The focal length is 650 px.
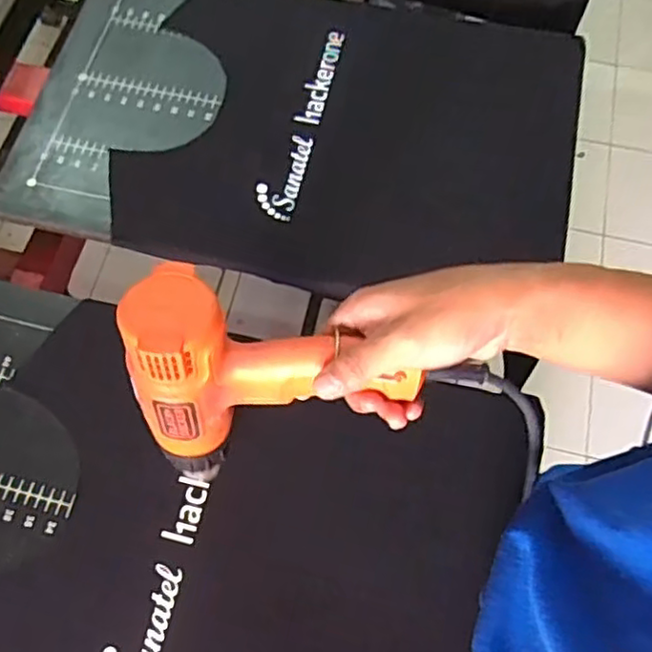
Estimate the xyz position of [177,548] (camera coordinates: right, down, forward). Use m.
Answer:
(-0.128, 0.191, 0.531)

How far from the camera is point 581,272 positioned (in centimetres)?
40.6

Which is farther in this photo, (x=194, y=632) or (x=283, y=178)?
(x=283, y=178)

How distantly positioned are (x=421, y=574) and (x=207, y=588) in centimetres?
18.4

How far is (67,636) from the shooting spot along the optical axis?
486mm

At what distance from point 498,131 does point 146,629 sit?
0.69m

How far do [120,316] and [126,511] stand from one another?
0.24m

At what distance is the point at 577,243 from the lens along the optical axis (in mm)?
1930

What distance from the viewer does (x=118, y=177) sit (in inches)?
28.57

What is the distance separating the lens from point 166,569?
0.52 meters

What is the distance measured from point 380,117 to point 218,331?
0.54m

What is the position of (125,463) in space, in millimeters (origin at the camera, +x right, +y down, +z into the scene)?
(-179, 123, 555)

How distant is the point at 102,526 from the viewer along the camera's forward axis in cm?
53.0

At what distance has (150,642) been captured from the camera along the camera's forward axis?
1.613 ft

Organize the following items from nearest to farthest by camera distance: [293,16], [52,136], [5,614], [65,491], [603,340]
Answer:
1. [603,340]
2. [5,614]
3. [65,491]
4. [52,136]
5. [293,16]

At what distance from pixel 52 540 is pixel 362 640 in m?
0.28

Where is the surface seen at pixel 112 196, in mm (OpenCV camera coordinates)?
(-236, -139, 711)

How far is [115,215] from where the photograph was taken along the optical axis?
0.69m

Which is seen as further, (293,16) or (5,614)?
(293,16)

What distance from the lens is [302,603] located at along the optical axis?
21.01 inches

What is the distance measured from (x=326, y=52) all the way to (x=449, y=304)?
564 millimetres

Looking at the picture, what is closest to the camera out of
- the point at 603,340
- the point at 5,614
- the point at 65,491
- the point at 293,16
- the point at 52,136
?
the point at 603,340

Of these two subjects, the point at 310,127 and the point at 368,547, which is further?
the point at 310,127
